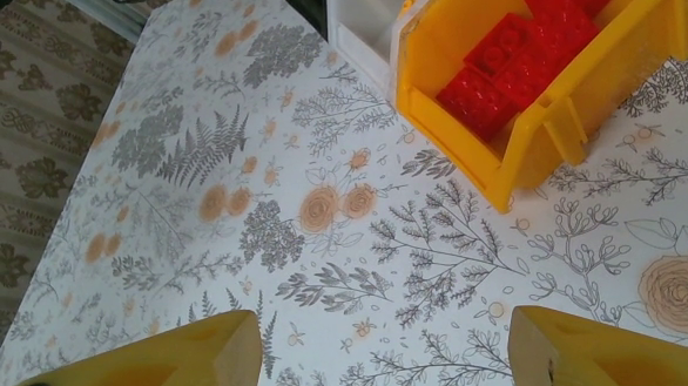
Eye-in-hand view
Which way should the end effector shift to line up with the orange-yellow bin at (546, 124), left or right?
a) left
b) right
b
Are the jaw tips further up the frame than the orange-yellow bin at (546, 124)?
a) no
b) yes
a
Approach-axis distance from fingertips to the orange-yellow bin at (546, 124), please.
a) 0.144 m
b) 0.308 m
a
